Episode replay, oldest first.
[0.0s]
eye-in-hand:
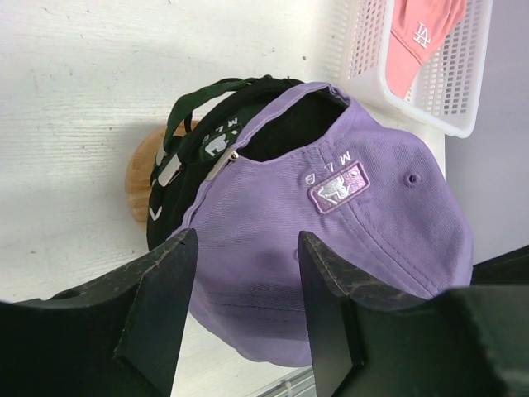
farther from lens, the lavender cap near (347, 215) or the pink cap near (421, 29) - the pink cap
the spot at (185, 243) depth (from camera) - 125 millimeters
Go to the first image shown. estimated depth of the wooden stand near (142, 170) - 359 millimeters
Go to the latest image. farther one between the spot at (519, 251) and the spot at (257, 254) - the spot at (519, 251)
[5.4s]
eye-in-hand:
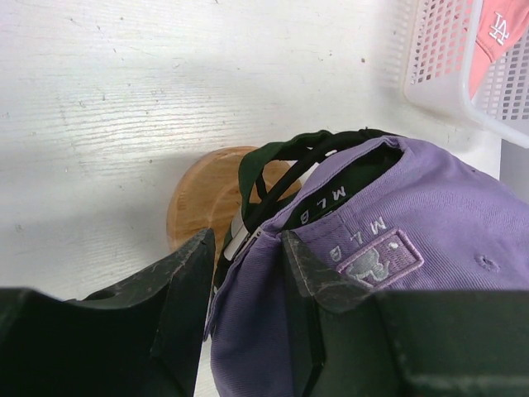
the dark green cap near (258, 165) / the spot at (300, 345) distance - 119 millimeters
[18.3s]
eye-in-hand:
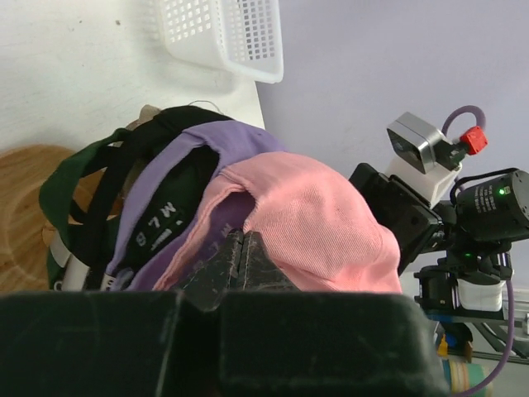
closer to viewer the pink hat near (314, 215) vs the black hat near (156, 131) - the pink hat
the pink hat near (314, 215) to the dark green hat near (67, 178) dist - 129 millimeters
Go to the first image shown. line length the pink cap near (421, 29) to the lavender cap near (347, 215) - 506 millimeters
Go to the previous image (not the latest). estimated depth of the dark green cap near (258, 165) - 185 millimeters
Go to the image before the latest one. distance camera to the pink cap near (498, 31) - 443 millimeters
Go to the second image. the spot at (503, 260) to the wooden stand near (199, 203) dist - 235 millimeters
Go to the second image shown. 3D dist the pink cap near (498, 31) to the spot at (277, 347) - 532 millimeters
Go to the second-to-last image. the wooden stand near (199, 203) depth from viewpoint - 306 millimeters
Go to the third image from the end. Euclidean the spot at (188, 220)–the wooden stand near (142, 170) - 226 millimeters
